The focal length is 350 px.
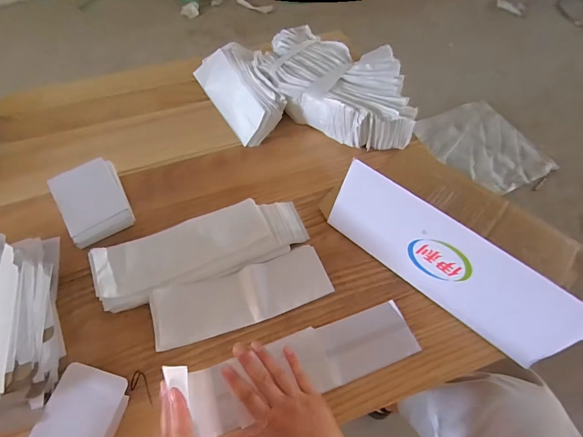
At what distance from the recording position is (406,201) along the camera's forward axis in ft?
1.499

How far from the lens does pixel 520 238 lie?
22.59 inches

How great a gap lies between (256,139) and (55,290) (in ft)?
1.317

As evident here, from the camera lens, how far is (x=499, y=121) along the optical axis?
1.407m

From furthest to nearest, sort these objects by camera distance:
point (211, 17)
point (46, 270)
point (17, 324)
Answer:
1. point (211, 17)
2. point (46, 270)
3. point (17, 324)

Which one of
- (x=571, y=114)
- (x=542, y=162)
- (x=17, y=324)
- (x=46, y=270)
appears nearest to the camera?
(x=17, y=324)

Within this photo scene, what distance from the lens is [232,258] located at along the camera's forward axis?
0.524 meters

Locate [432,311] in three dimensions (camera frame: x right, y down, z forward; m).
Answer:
(0.202, 0.134, 0.501)

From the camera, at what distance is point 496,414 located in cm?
43.0

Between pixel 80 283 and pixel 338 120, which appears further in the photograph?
pixel 338 120

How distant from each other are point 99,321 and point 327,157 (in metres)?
0.461

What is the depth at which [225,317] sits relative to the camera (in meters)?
0.492

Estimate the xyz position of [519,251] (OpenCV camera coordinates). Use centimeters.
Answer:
(36.3, 5.3, 55.6)

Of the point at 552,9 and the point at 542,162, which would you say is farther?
the point at 552,9

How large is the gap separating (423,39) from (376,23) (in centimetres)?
26.5

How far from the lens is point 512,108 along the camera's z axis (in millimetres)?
1685

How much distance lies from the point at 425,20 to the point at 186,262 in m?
2.027

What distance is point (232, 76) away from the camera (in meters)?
0.681

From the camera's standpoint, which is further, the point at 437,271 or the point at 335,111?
the point at 335,111

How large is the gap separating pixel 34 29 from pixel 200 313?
71.70 inches

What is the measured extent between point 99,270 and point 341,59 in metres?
0.558

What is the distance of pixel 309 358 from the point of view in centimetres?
46.8

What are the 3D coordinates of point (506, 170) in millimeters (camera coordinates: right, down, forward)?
(790, -176, 1284)
